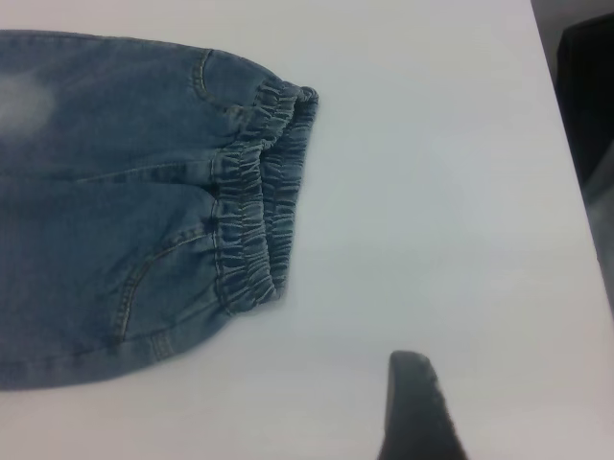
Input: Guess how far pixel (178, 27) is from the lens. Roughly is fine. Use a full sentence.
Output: The depth of pixel (178, 27) is 65 cm.
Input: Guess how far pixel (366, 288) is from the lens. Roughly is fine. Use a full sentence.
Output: The depth of pixel (366, 288) is 47 cm.
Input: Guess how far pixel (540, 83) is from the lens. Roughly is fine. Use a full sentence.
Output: The depth of pixel (540, 83) is 57 cm.
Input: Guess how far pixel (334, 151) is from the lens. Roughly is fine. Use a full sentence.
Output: The depth of pixel (334, 151) is 54 cm.
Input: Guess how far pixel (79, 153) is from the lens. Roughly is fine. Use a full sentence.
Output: The depth of pixel (79, 153) is 55 cm.
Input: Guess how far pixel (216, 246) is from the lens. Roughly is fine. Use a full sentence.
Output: The depth of pixel (216, 246) is 47 cm.
